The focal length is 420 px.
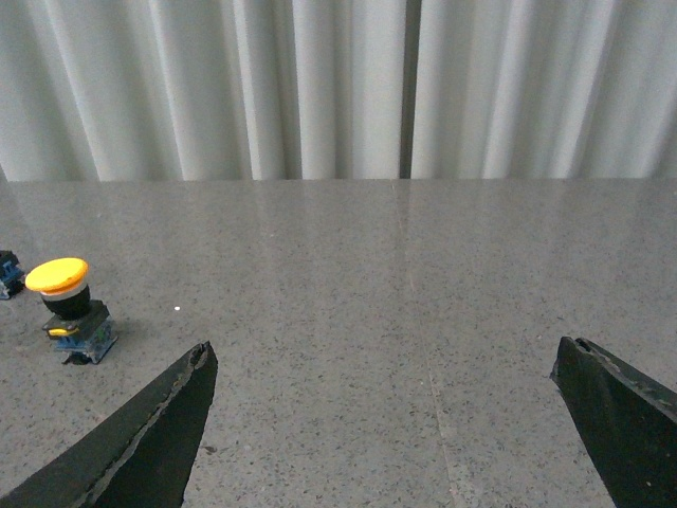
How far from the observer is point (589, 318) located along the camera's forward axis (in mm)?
366

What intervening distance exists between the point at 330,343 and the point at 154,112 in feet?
1.826

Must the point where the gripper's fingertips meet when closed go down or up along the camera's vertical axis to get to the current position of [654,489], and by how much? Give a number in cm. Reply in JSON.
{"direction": "down", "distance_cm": 1.8}

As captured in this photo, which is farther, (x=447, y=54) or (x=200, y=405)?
(x=447, y=54)

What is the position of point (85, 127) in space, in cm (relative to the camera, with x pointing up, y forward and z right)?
(20.9, 66.1, -40.2)

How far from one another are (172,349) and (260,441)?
0.391 ft

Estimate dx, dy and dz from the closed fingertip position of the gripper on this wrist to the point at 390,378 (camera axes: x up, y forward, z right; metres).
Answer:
(-0.065, 0.208, 0.030)

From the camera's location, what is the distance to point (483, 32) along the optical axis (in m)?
0.607

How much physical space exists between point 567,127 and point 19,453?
2.489 ft

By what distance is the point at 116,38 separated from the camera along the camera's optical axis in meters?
0.626

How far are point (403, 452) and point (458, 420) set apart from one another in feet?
0.148

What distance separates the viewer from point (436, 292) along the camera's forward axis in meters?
0.402

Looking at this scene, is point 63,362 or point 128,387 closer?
point 128,387

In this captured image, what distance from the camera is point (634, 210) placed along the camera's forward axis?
22.23 inches

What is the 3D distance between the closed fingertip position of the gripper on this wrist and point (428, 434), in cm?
19.5

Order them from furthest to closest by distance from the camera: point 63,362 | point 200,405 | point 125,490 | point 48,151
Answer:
point 48,151, point 63,362, point 200,405, point 125,490

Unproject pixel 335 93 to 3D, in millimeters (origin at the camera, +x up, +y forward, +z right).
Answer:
(257, 654, -5)

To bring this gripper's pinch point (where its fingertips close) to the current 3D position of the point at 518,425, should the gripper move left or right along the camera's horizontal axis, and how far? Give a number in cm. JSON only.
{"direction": "right", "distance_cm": 10.9}

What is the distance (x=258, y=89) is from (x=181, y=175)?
20.8 cm

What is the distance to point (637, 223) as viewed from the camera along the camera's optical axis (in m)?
0.529

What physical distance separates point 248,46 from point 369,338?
1.548 feet

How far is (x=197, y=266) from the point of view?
45.0 cm

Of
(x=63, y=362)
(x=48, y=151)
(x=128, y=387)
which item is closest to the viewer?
(x=128, y=387)

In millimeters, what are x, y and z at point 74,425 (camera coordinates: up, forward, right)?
(-110, 275, -174)

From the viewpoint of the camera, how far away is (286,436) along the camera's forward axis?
10.52 inches

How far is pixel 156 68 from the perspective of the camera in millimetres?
640

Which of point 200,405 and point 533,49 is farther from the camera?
point 533,49
